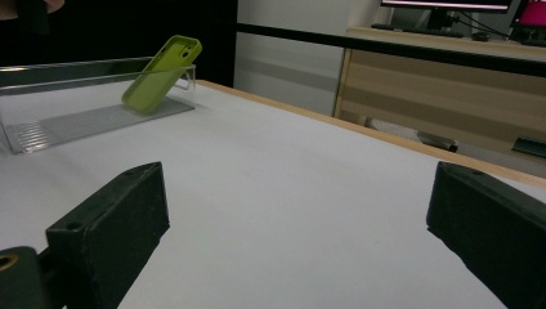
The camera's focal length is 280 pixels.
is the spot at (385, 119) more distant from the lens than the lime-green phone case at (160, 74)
Yes.
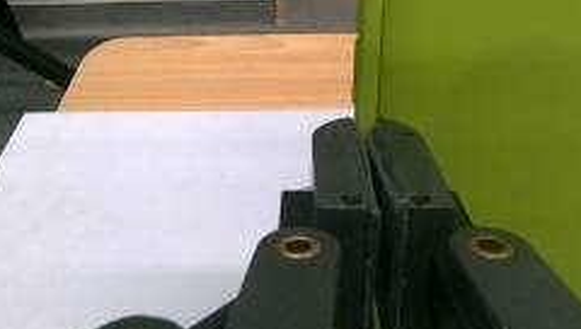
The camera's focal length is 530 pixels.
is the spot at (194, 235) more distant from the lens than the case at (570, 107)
Yes.
